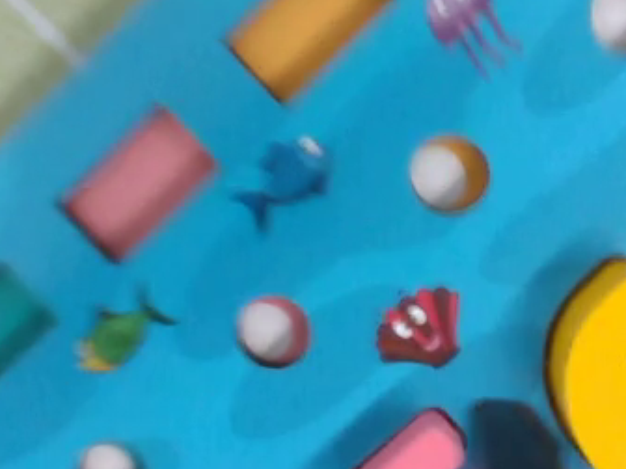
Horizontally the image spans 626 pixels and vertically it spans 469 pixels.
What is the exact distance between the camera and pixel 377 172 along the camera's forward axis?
17.9 centimetres

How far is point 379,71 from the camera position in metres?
0.176

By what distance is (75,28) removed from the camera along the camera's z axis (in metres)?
0.183

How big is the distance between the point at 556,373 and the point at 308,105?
58 mm

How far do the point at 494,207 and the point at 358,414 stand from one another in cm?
4.1

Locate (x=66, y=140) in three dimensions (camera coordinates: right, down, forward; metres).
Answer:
(-0.040, -0.015, 0.181)

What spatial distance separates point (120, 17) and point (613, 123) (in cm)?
8.0

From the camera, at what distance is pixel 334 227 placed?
18.1cm

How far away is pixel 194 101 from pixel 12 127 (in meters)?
0.032

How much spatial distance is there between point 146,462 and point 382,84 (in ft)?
0.245

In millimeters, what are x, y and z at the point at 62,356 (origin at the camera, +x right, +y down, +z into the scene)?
(-42, 20, 188)

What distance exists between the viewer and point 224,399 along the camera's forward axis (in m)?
0.188

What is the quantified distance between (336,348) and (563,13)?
0.064m

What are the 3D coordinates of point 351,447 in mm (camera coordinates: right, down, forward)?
(6, 35, 189)

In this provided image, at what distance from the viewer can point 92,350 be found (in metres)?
0.188

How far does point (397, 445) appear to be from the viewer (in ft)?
0.604

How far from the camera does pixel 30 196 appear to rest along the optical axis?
183mm

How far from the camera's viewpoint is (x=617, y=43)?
0.571ft
